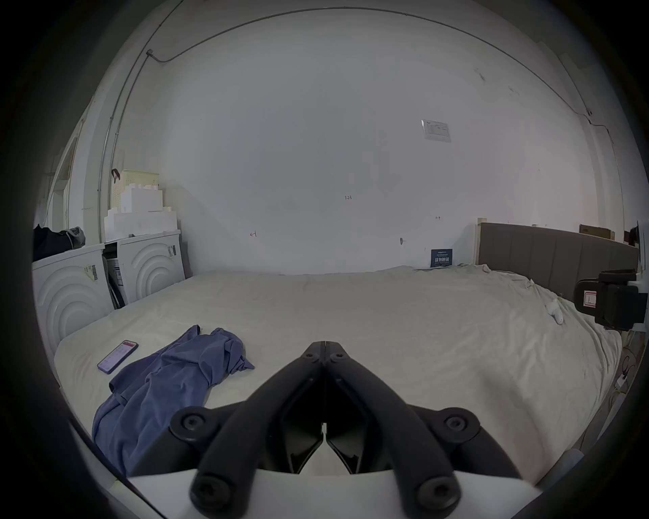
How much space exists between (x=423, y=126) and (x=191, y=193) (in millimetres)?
1787

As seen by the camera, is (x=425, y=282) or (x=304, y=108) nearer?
(x=425, y=282)

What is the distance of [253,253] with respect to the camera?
1259mm

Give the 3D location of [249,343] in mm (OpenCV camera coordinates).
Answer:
(-205, 225, 461)

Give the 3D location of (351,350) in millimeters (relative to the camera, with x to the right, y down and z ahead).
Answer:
(64, 221, 431)

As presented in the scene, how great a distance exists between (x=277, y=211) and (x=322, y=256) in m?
0.419

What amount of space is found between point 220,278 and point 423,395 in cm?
117.4

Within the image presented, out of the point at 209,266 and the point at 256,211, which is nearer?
the point at 256,211

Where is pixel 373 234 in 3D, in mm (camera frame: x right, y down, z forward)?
(302, -164, 1182)

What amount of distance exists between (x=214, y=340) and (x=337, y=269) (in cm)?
91.5

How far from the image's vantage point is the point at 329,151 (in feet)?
3.596

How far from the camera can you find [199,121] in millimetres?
1073

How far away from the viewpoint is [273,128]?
1.078 metres

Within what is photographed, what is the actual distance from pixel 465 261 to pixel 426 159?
77.2cm

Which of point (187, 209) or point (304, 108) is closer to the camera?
point (304, 108)

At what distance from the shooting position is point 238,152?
1125 millimetres

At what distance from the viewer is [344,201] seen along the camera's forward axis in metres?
1.155

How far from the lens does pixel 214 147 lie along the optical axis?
1121 millimetres

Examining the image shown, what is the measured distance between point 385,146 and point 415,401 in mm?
1294

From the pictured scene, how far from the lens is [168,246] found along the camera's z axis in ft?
3.420

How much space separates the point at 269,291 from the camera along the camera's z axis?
0.863 meters
